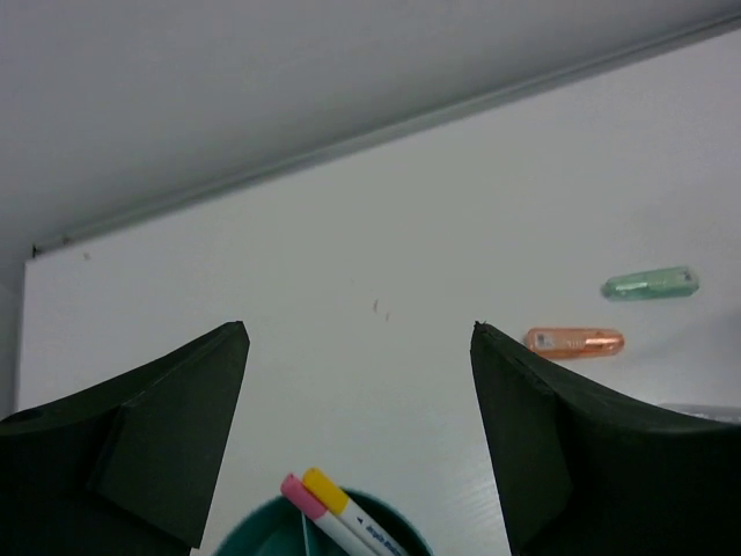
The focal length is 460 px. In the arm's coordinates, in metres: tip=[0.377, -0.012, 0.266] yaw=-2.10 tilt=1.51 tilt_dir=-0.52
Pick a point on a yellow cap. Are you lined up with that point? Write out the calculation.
Yellow cap: at (317, 483)
Spot straight below the gripper: (401, 495)
Error right in the picture: about -0.044 m
Error up in the picture: about -0.013 m (as if seen from straight overhead; perspective puts the point's pixel above the landing spot)
Picture right, in the arm's axes = (cos(yaw), sin(yaw)) = (cos(-2.10), sin(-2.10)) = (-0.505, -0.863)
Picture up, in the arm's axes = (-sin(yaw), cos(yaw)) = (0.863, -0.505)
Move = error right * picture right + error up * picture up = -0.044 * (-0.505, -0.863) + (-0.013) * (0.863, -0.505) = (0.011, 0.045) m
New position = tip + move = (0.377, -0.012) + (0.011, 0.045) = (0.388, 0.033) m
Length of the move = sqrt(0.011^2 + 0.045^2) = 0.046 m
Lined up (within 0.02 m)? 0.046 >= 0.02, so no
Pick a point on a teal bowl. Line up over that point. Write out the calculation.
Teal bowl: at (276, 529)
Spot straight below the gripper: (401, 495)
Error right in the picture: about -0.082 m
Error up in the picture: about -0.030 m
Picture right, in the arm's axes = (cos(yaw), sin(yaw)) = (cos(-2.10), sin(-2.10)) = (-0.505, -0.863)
Picture up, in the arm's axes = (-sin(yaw), cos(yaw)) = (0.863, -0.505)
Move = error right * picture right + error up * picture up = -0.082 * (-0.505, -0.863) + (-0.030) * (0.863, -0.505) = (0.016, 0.086) m
New position = tip + move = (0.377, -0.012) + (0.016, 0.086) = (0.393, 0.074) m
Length of the move = sqrt(0.016^2 + 0.086^2) = 0.087 m
Lined up already (within 0.02 m)? 0.087 >= 0.02, so no
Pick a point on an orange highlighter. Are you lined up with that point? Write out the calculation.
Orange highlighter: at (549, 342)
Spot straight below the gripper: (401, 495)
Error right in the picture: about 0.138 m
Error up in the picture: about 0.118 m
Picture right, in the arm's axes = (cos(yaw), sin(yaw)) = (cos(-2.10), sin(-2.10)) = (-0.505, -0.863)
Picture up, in the arm's axes = (-sin(yaw), cos(yaw)) = (0.863, -0.505)
Move = error right * picture right + error up * picture up = 0.138 * (-0.505, -0.863) + 0.118 * (0.863, -0.505) = (0.032, -0.179) m
New position = tip + move = (0.377, -0.012) + (0.032, -0.179) = (0.409, -0.191) m
Length of the move = sqrt(0.032^2 + (-0.179)^2) = 0.182 m
Lined up (within 0.02 m)? 0.182 >= 0.02, so no
